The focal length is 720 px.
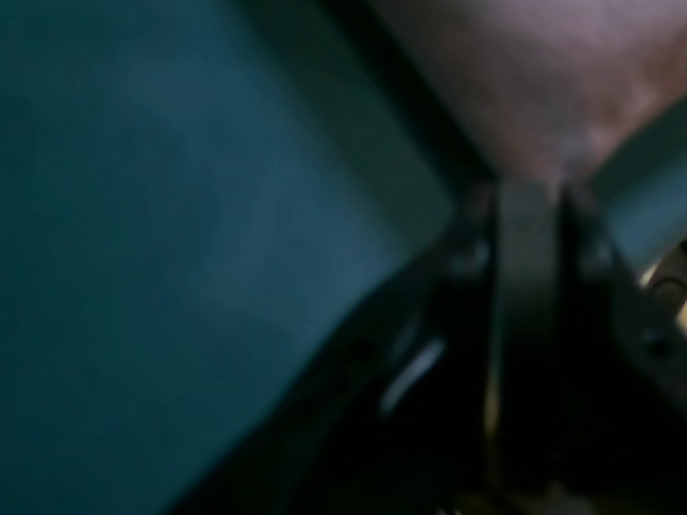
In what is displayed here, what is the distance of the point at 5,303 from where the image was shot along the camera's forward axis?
0.20m

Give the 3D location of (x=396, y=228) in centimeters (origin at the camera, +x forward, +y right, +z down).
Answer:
(20.5, 1.6, -0.8)

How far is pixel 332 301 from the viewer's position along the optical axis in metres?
0.20

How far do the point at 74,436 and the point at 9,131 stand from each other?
7.9 centimetres

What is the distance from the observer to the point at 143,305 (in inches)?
8.04

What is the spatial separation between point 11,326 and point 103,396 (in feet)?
0.09

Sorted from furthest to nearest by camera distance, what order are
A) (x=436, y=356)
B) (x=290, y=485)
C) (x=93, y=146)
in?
(x=93, y=146) > (x=436, y=356) > (x=290, y=485)

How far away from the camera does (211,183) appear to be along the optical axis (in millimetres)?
208

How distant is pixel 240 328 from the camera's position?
0.667ft

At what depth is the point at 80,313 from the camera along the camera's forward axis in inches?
8.05

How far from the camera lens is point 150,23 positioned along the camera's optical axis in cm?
21.3

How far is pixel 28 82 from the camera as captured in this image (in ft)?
0.69

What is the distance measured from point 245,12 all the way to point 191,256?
0.07m

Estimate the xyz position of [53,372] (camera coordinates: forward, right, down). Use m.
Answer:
(0.203, -0.070, 0.030)

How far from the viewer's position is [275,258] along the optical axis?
205 mm

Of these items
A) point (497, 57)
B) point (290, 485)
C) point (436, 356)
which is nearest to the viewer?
point (290, 485)

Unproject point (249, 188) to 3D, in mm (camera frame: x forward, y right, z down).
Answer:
(208, -23, -18)

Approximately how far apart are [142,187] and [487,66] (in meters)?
0.10

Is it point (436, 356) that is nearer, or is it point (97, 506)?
point (436, 356)

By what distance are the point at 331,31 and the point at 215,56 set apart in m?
0.03

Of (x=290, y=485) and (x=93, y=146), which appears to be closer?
(x=290, y=485)

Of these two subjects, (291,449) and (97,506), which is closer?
(291,449)

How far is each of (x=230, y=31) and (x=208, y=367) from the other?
91 millimetres
